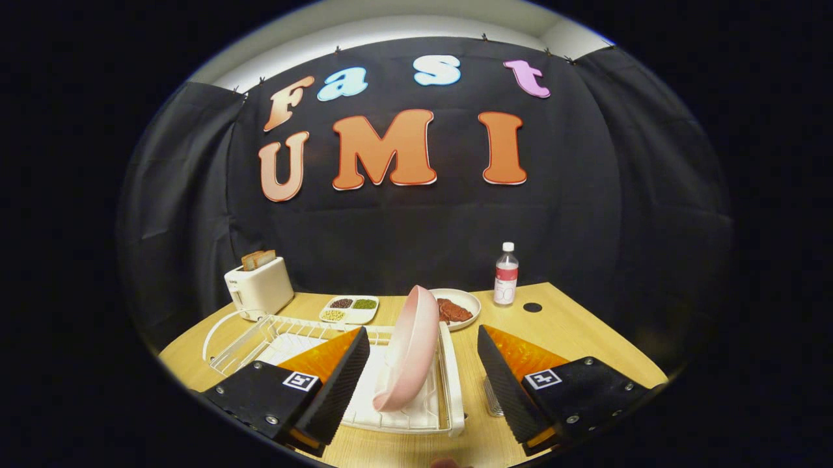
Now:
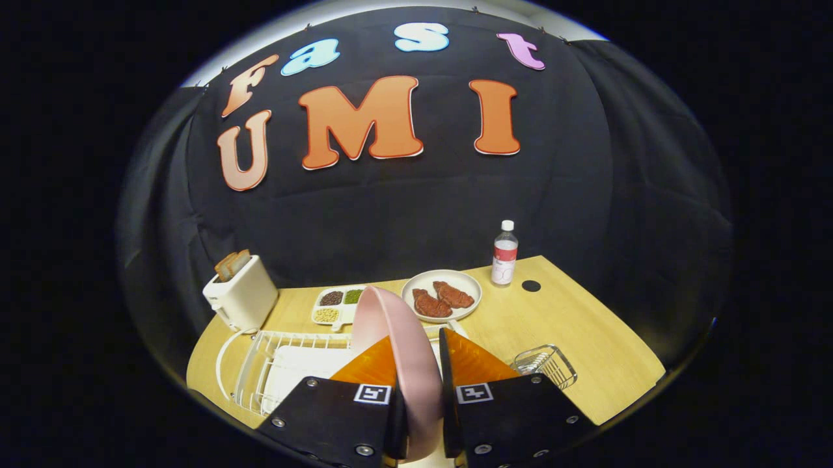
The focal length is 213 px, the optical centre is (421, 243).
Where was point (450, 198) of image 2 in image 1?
[459, 223]
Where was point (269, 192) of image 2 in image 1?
[301, 205]
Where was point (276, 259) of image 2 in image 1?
[298, 265]
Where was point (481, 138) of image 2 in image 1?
[489, 168]
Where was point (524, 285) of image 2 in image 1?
[526, 306]
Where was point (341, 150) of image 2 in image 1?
[366, 175]
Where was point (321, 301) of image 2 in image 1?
[332, 305]
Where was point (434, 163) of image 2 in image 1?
[446, 191]
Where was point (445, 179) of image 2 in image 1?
[455, 205]
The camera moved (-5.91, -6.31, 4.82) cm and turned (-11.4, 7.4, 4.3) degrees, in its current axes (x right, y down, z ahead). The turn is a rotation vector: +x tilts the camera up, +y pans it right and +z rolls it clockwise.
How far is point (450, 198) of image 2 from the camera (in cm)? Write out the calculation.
Match in image 1: (459, 223)
Lens distortion: small
Corrected for the turn = (459, 223) rotated by (11.4, -7.4, -4.3) degrees = (429, 178)
Shift in x = 429 − 450 = -21 px
Pixels from centre = 429 − 421 = 8 px
Depth = (focal length × move right − pixels from centre × move ahead) ÷ shift = (213 × (-5.91) − 8 × 4.82) ÷ (-21) = (-1258.83 − 38.56) ÷ (-21) = -1297.39 ÷ (-21) = 61.8 cm
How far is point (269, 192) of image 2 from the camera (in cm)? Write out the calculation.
Match in image 1: (301, 205)
Lens distortion: too large to triangulate
Depth by eye ≈ 54.6 cm
